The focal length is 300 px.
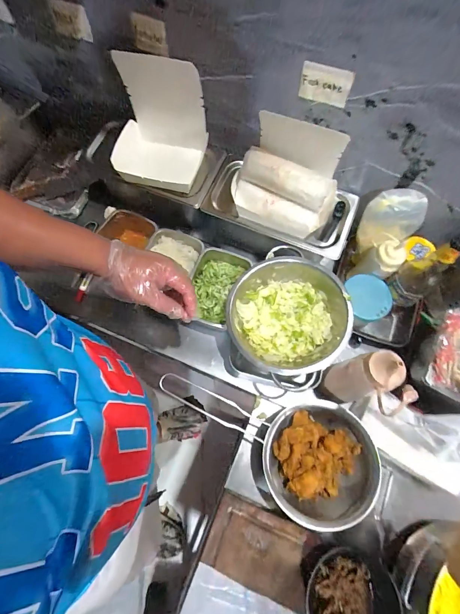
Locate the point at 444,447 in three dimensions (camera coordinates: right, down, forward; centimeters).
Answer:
(36.9, 24.2, 50.9)

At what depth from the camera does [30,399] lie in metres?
0.222

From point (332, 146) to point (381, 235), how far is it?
0.208 metres

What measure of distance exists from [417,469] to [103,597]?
22.73 inches

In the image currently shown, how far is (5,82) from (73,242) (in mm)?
640

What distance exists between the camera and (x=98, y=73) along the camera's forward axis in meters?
0.628

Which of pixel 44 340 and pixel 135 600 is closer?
pixel 44 340

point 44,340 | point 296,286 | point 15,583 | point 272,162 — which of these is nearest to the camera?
point 15,583

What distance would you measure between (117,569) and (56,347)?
1.465 feet

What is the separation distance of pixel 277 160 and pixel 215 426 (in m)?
1.176

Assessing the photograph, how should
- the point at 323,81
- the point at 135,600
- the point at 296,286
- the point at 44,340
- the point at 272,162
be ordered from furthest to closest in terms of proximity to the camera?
1. the point at 135,600
2. the point at 296,286
3. the point at 272,162
4. the point at 323,81
5. the point at 44,340

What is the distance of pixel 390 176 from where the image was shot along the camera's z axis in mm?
598

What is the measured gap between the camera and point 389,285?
0.634 metres

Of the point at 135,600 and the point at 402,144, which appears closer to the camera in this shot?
the point at 402,144

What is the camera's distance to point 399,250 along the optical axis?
587 millimetres

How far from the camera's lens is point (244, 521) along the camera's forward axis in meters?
0.537

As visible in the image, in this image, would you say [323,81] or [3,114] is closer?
[323,81]

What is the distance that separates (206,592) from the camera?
49.9 cm

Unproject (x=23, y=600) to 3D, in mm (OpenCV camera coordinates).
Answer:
(-122, 174, 176)

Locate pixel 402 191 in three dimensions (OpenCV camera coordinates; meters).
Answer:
(0.337, -0.225, 0.579)

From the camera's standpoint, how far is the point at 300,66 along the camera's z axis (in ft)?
1.694

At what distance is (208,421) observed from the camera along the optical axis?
1.374m

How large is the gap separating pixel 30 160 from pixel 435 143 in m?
0.949
